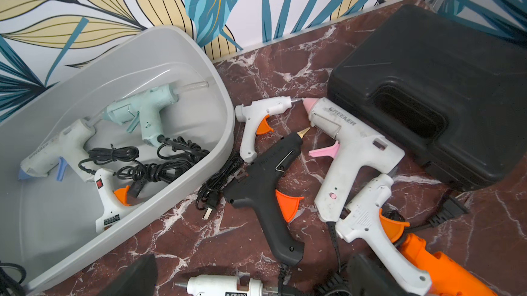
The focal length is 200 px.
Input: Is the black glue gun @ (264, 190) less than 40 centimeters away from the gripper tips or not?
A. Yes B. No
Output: A
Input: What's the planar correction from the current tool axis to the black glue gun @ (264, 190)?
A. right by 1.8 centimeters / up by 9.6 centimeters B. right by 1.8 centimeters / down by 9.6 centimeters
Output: B
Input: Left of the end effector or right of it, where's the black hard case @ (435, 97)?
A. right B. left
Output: A
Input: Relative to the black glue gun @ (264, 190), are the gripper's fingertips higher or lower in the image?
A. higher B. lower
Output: B
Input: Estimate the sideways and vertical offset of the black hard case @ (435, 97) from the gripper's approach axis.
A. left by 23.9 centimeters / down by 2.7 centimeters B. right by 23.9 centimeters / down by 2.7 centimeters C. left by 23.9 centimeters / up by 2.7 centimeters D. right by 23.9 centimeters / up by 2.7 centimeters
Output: D
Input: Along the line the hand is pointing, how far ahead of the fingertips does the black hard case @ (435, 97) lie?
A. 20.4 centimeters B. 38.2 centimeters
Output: A
